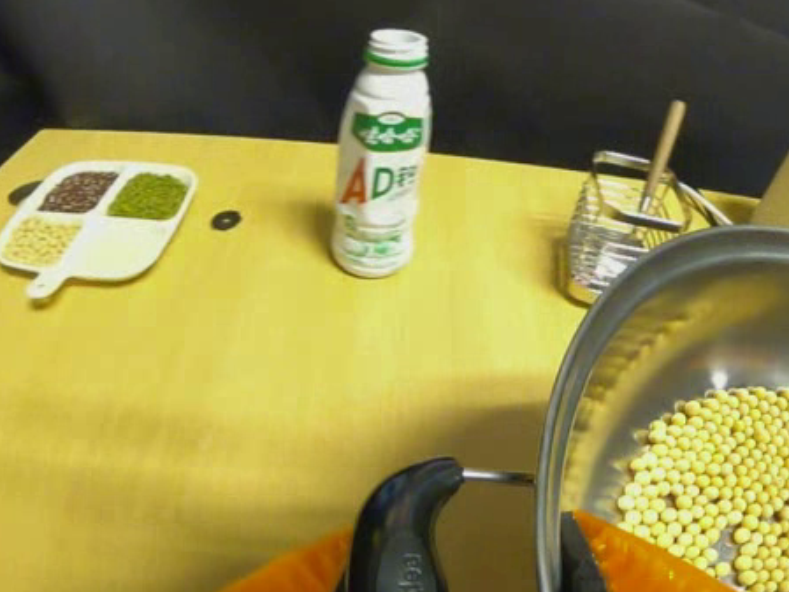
If the picture were rotated 90 degrees clockwise, would the white plastic bottle at pixel (390,104) appear below or above the handle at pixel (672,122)? Answer: above
If the white plastic bottle at pixel (390,104) tows the handle behind it, which way is the pair heading in the image, right or left? Answer: left
